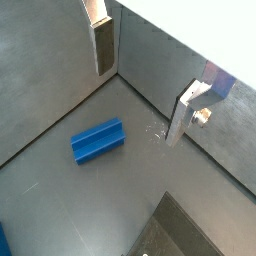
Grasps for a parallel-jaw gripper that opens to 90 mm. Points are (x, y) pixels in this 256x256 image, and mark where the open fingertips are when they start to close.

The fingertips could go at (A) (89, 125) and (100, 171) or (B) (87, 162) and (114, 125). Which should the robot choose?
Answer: A

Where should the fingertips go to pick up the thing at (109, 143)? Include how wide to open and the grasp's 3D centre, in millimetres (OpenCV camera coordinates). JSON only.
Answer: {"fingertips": [[92, 126], [109, 164]], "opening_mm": 82, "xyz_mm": [-51, 23, 322]}

